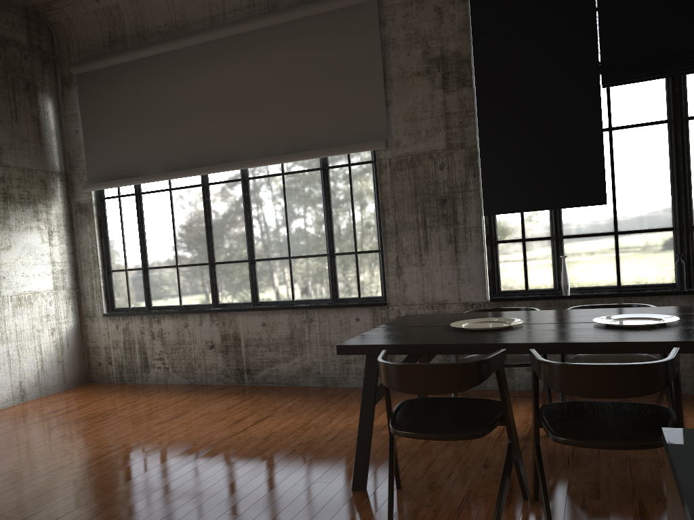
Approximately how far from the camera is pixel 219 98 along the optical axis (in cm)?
753

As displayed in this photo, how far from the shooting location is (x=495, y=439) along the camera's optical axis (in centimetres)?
492

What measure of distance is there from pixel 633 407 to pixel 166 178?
624 centimetres

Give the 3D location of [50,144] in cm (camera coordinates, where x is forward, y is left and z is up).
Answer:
(836, 413, 188)

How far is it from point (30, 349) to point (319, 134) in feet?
15.5

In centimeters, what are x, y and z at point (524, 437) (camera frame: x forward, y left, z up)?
(492, -145, -129)

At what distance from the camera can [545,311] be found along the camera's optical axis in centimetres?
502

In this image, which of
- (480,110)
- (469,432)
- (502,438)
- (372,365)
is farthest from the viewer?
(480,110)

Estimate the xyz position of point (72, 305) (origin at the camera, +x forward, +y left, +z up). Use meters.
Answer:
(8.57, 3.91, -0.37)

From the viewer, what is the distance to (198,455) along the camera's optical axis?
200 inches

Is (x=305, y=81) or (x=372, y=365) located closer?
(x=372, y=365)

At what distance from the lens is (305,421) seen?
5.87m

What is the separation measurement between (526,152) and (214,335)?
14.6 ft

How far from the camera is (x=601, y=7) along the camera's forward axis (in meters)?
5.85

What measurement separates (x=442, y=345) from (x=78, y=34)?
736 cm

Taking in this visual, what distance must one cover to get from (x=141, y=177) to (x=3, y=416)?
3356 millimetres

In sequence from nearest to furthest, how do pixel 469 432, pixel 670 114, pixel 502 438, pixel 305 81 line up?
1. pixel 469 432
2. pixel 502 438
3. pixel 670 114
4. pixel 305 81

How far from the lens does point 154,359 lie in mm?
8274

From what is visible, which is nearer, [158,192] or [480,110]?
[480,110]

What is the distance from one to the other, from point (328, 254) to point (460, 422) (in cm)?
399

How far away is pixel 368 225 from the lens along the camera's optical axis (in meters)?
7.03

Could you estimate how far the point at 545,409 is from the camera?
357cm

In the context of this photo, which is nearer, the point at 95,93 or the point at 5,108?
the point at 5,108
